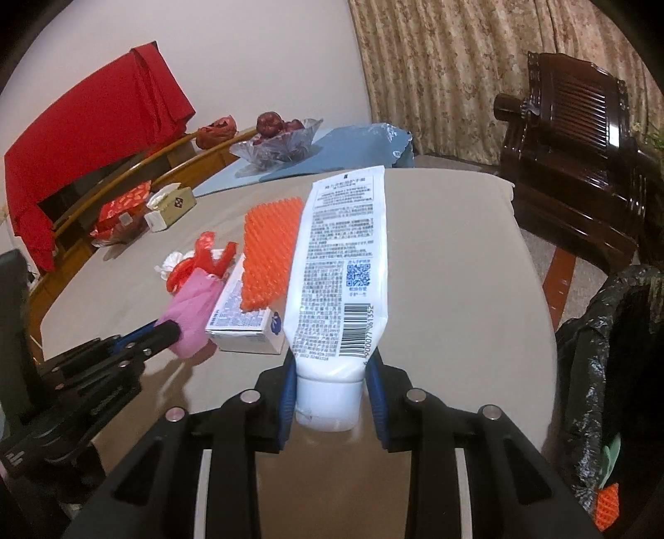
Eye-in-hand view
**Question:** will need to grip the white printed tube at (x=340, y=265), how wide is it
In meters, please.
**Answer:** 0.044 m

